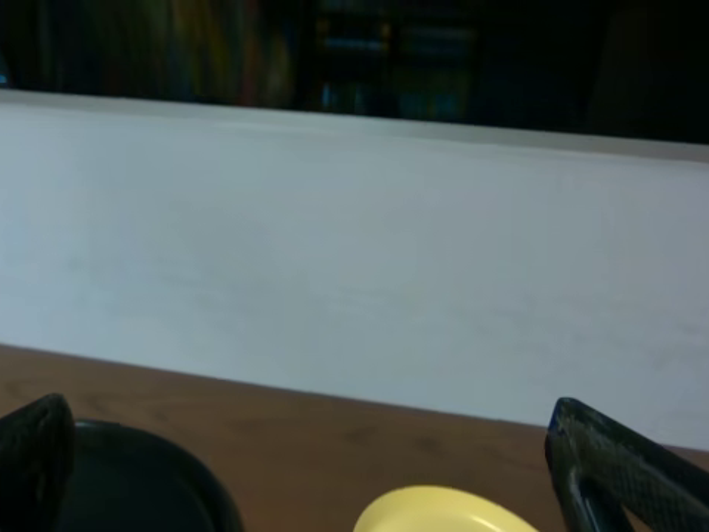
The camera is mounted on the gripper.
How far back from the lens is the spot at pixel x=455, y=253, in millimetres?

614 mm.

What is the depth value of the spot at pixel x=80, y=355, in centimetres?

67.4 cm.

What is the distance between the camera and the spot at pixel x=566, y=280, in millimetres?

616 mm.

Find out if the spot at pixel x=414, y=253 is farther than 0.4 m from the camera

Yes.

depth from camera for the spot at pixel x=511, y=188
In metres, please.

0.593 m.

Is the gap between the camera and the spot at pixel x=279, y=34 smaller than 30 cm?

No.

